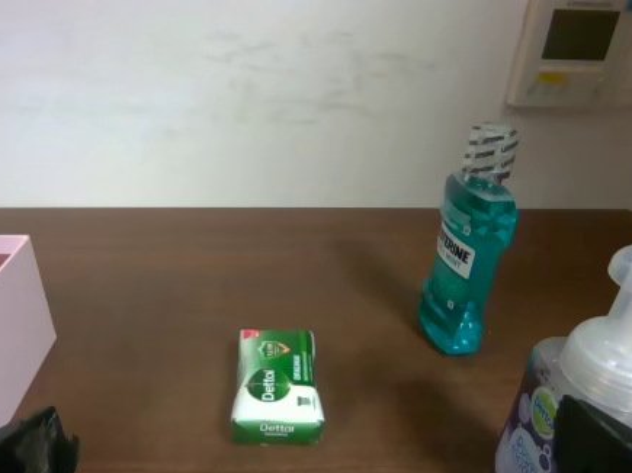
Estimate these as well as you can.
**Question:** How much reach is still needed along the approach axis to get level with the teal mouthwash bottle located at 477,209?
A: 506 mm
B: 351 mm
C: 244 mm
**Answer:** C

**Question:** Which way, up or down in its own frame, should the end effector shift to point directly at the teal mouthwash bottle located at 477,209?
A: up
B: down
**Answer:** B

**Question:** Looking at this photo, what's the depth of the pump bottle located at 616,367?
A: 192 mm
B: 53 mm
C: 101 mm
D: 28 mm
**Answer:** A

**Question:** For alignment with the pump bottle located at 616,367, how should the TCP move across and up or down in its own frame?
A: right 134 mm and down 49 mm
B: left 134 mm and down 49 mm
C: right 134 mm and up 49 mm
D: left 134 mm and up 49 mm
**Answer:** A

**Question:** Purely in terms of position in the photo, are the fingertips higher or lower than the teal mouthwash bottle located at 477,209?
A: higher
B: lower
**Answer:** B

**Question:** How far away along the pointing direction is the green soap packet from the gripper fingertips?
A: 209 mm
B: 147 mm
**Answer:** B

